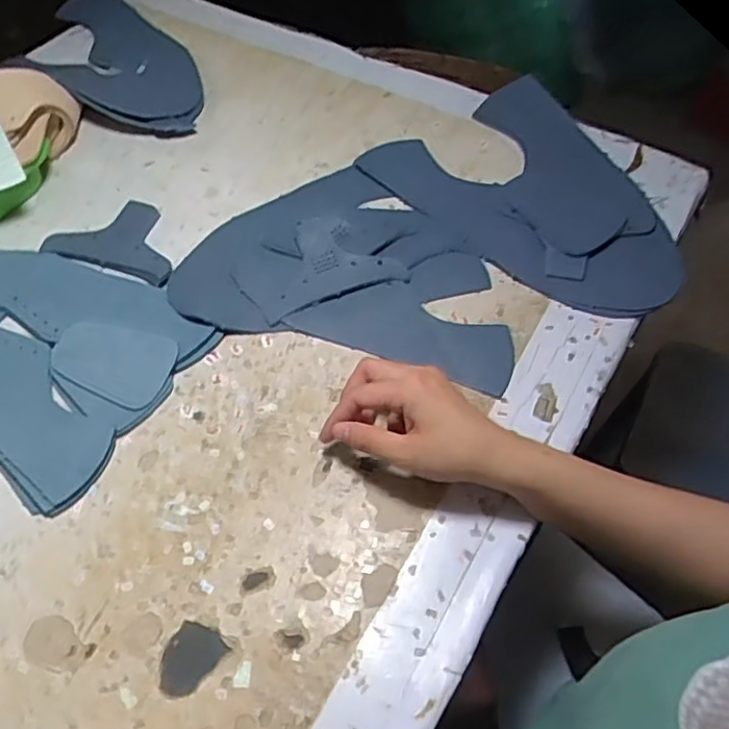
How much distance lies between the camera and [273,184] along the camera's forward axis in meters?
0.639

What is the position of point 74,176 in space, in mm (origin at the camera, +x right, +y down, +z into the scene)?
(-287, -186, 666)

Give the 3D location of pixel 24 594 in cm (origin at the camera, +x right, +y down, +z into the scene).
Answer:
(-22.0, 14.8, 43.4)

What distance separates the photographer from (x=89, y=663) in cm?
40.9

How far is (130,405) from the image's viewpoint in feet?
1.643

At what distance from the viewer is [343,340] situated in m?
0.536

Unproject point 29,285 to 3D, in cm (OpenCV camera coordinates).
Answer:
(-28.3, -6.6, 56.7)

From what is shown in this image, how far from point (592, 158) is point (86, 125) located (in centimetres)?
50.3

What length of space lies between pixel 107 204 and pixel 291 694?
1.496 feet

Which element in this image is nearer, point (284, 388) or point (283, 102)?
point (284, 388)

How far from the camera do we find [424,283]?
557mm

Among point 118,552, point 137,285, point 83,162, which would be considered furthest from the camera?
point 83,162

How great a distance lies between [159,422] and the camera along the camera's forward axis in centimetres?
50.5

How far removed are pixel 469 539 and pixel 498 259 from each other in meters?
0.241

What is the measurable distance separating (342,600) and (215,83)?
57.1 cm

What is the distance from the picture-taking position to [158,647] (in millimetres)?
414

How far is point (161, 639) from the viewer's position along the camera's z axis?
41.6 cm

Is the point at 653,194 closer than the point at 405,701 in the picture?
No

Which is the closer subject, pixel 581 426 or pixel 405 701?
pixel 405 701

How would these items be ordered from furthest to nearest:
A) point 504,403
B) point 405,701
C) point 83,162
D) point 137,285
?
point 83,162 > point 137,285 > point 504,403 > point 405,701

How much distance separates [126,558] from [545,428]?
0.304 meters

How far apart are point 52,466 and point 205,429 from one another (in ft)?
0.351

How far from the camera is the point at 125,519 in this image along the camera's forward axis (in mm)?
461
